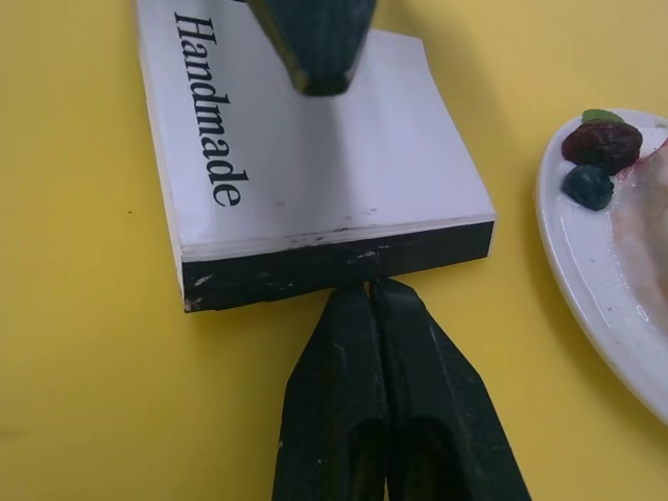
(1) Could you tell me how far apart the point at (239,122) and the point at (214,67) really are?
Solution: Approx. 1.6 cm.
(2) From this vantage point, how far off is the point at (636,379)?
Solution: Approx. 9.9 cm.
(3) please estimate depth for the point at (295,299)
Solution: Approx. 9.1 cm.
